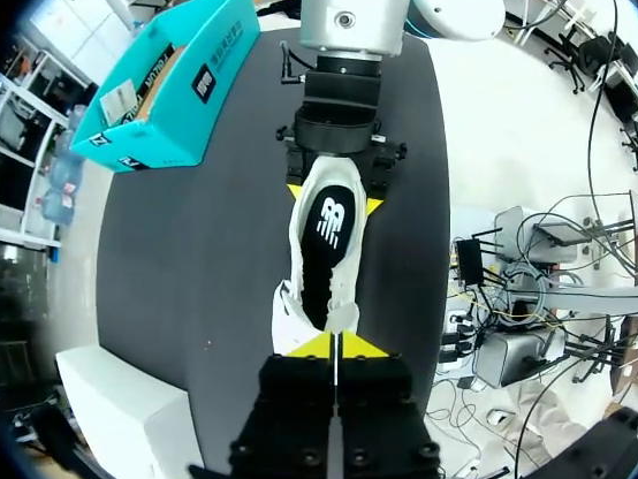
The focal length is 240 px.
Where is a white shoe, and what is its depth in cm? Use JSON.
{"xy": [329, 211], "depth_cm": 30.3}
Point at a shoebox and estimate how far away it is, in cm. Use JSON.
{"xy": [150, 118], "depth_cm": 21.0}
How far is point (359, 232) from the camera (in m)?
0.259
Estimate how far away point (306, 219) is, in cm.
30.5
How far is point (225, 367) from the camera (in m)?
0.316
